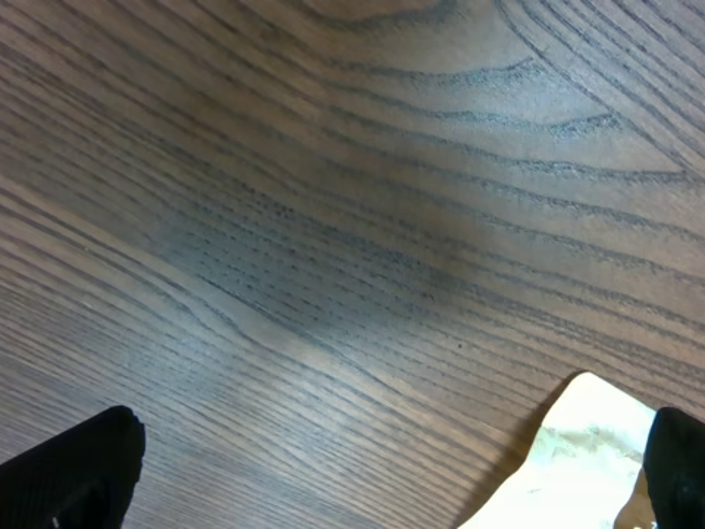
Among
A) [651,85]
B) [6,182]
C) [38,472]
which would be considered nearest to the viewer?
[38,472]

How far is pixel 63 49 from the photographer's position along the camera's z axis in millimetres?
154

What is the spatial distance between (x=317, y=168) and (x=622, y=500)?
0.621 ft

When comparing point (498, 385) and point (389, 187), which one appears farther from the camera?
point (498, 385)

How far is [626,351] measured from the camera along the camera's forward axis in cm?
17.9

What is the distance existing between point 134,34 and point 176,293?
87 millimetres

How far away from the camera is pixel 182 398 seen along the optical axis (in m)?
0.20

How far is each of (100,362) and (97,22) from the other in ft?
0.41

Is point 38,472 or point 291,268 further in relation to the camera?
point 291,268

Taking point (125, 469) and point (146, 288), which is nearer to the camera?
point (125, 469)

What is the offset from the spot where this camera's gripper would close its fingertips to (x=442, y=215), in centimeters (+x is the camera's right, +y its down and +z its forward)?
(2.5, -5.1, 6.9)

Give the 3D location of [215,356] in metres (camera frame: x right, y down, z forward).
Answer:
(-0.054, 0.036, 0.192)

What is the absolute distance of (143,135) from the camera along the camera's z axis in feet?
0.53

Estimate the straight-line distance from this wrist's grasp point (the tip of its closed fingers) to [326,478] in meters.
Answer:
0.13

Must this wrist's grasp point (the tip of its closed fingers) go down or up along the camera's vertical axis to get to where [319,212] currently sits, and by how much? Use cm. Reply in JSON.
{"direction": "up", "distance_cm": 5.2}

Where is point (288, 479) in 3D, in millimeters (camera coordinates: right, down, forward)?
(-28, 96, 214)

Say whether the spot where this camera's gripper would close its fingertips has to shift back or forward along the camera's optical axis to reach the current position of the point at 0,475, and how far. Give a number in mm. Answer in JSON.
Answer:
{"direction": "back", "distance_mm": 25}

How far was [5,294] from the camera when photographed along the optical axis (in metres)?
0.19

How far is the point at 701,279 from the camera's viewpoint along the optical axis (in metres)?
0.17

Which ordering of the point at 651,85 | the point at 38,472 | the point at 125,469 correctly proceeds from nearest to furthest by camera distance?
1. the point at 38,472
2. the point at 125,469
3. the point at 651,85

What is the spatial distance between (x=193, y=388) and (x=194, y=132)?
0.10 metres

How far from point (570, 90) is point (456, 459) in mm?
153

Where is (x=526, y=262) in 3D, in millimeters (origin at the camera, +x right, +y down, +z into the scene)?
(63, -1, 168)

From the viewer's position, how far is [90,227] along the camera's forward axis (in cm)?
17.5

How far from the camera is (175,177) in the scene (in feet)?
0.55

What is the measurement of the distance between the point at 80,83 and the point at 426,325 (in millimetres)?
142

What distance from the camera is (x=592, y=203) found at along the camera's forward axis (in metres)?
0.16
